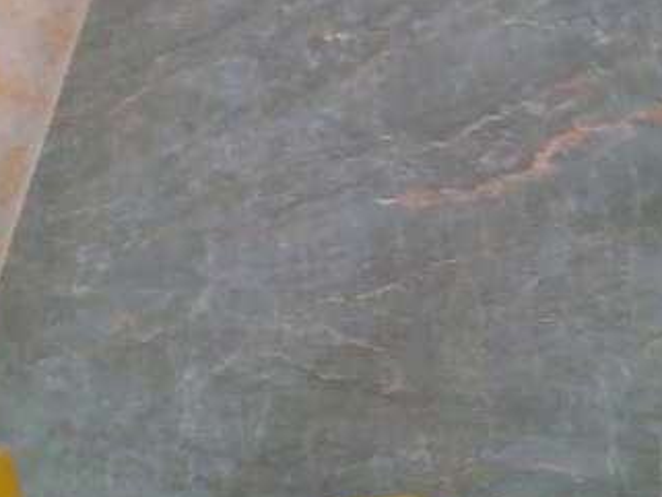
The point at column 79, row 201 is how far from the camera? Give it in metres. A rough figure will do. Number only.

0.63

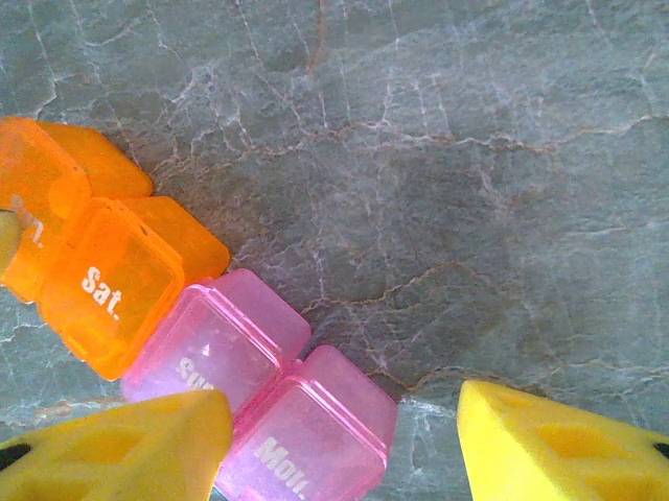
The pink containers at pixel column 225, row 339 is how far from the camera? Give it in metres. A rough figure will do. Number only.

0.09

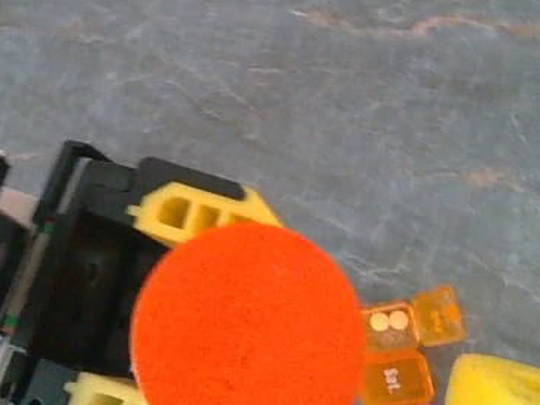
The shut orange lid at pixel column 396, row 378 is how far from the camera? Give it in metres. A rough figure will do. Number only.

0.34

